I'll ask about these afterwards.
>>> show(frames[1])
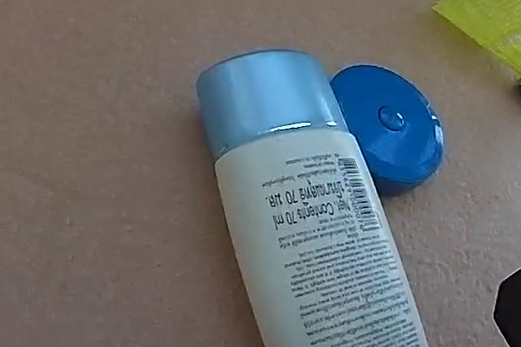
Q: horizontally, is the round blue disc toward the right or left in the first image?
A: Right
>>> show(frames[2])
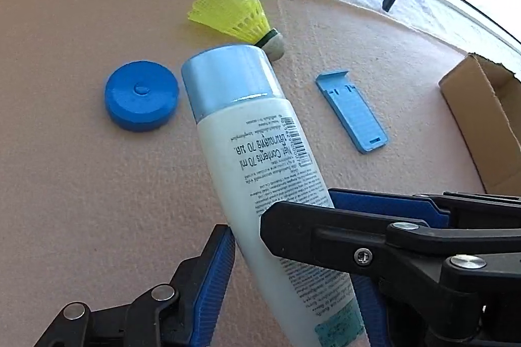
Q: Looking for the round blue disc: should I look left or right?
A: Left
